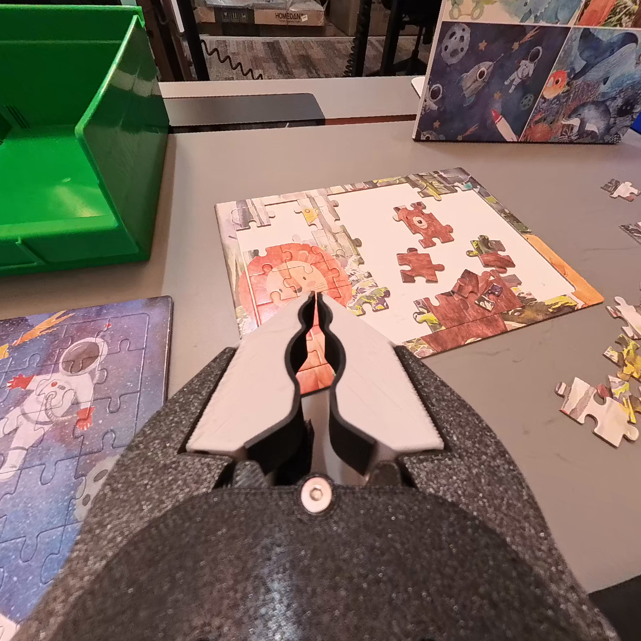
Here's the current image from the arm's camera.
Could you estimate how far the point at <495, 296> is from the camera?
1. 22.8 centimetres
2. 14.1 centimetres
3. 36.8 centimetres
1
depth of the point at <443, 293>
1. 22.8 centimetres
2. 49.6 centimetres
1
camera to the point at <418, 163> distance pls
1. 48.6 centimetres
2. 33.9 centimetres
2
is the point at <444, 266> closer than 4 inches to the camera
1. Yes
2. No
2
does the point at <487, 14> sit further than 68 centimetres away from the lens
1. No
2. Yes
1
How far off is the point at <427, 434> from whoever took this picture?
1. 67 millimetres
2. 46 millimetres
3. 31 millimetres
1
